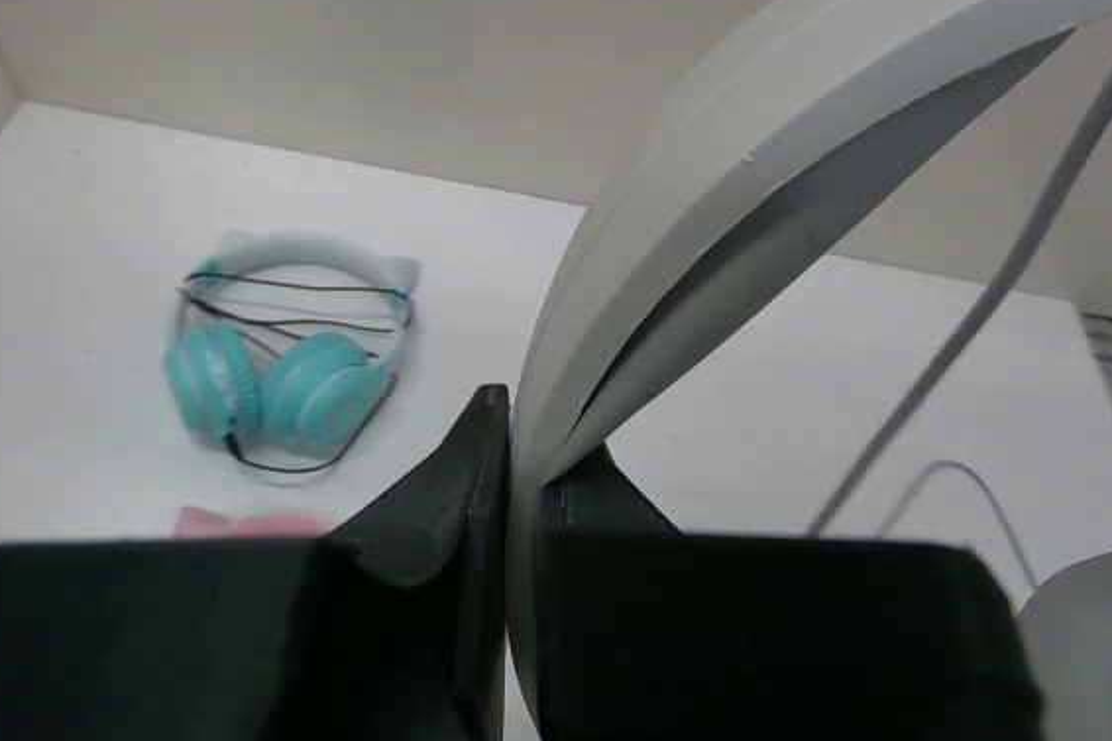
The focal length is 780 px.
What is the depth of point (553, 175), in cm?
74.6
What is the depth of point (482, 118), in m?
0.694
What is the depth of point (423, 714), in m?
0.062
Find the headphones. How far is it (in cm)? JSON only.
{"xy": [321, 388], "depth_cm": 53.5}
